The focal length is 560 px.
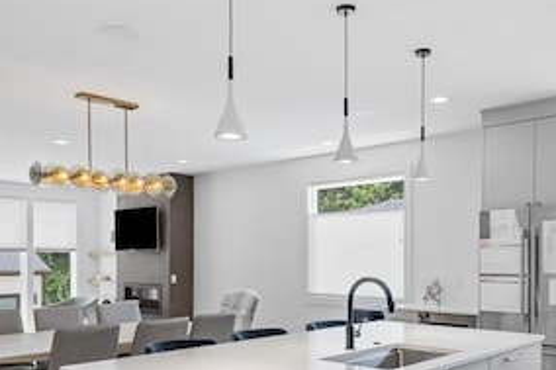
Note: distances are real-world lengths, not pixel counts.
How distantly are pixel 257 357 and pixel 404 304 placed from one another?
11.5 feet

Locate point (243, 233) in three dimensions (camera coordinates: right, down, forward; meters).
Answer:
(-0.47, 0.72, 7.94)

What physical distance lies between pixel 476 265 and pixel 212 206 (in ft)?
14.0

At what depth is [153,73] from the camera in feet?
13.4

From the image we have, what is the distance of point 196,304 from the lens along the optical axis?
854cm

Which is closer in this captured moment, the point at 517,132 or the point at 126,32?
the point at 126,32

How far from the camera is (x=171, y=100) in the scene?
15.6 ft

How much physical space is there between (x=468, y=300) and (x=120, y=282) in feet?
19.3

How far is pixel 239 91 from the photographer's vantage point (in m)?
4.43

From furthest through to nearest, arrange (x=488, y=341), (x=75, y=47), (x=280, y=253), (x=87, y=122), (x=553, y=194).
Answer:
1. (x=280, y=253)
2. (x=87, y=122)
3. (x=553, y=194)
4. (x=75, y=47)
5. (x=488, y=341)

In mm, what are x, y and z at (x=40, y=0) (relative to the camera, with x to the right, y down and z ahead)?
(-1171, -888, 3029)

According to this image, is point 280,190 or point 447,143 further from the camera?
point 280,190

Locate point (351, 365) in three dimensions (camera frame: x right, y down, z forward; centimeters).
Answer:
(35, 84, 251)

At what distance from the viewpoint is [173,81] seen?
4243mm

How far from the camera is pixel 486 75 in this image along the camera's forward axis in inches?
159

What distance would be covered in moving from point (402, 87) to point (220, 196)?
177 inches

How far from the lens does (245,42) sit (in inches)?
137

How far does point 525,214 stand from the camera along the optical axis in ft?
14.7

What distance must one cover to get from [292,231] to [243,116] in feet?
8.11

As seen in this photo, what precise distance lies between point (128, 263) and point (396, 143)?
496cm

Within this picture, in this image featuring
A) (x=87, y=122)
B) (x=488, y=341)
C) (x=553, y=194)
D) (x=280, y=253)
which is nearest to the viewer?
(x=488, y=341)

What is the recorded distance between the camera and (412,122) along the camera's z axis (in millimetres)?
5424
